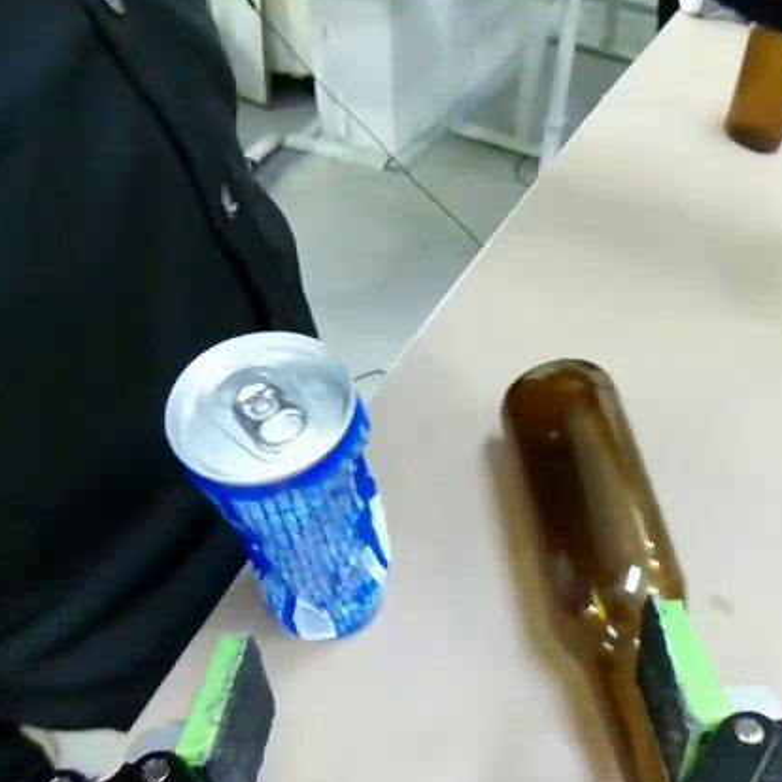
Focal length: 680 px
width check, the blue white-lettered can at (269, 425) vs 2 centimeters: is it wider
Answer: Yep.
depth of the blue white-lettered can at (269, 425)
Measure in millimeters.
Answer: 174 millimeters.
